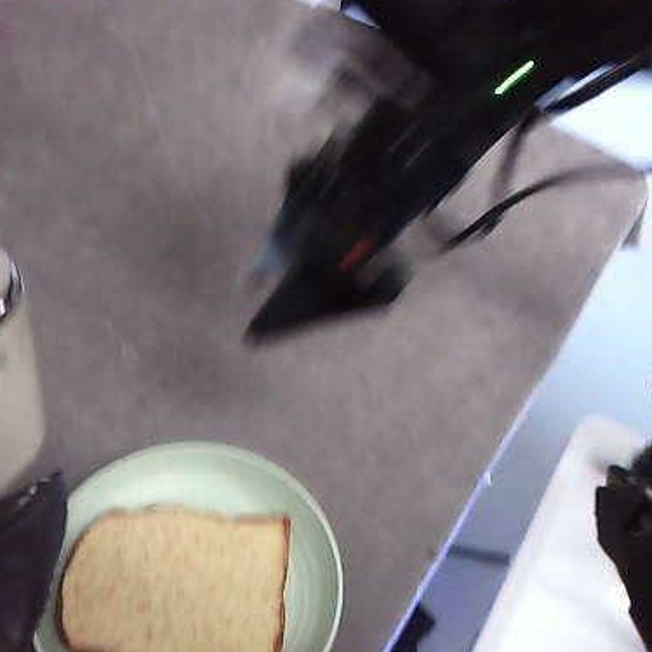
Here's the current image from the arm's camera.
Teleop check — nudging the hand 0.62m forward, would it still be short of the plate at 315,543? Return a boolean. Answer: false
Is it a move to the right to line the TCP up with the plate at 315,543? Return a boolean. Answer: false
What vertical offset, in the gripper frame, lies between the plate at 315,543 and the gripper's approach axis? Round it. Answer: down by 0.26m
